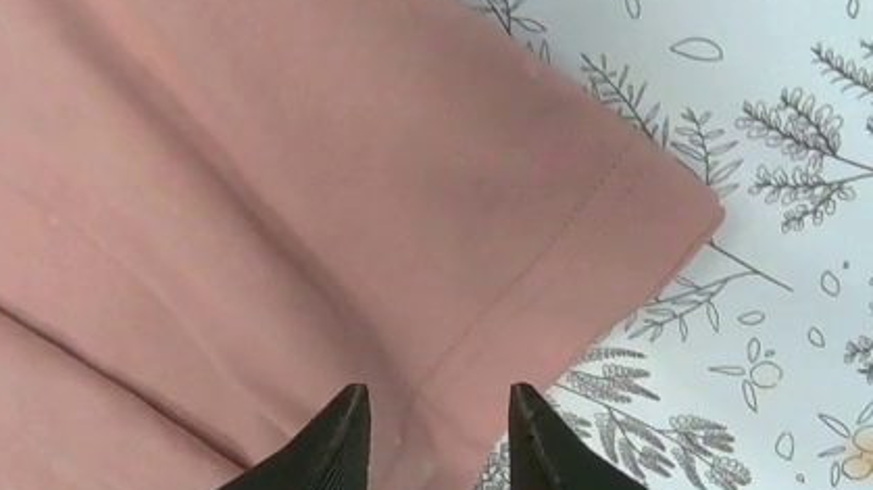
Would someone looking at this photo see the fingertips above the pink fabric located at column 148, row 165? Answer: No.
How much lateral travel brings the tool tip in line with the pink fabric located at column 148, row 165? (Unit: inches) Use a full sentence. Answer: With respect to the gripper tips, the lateral displacement of the pink fabric located at column 148, row 165 is 2.9 inches left.
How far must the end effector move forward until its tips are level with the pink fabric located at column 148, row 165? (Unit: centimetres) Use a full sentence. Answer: The forward offset of the pink fabric located at column 148, row 165 from the gripper's fingertips along the tool axis is 7.4 centimetres.
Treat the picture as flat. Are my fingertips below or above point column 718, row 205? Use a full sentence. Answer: The fingertips appear below point column 718, row 205 in the picture.
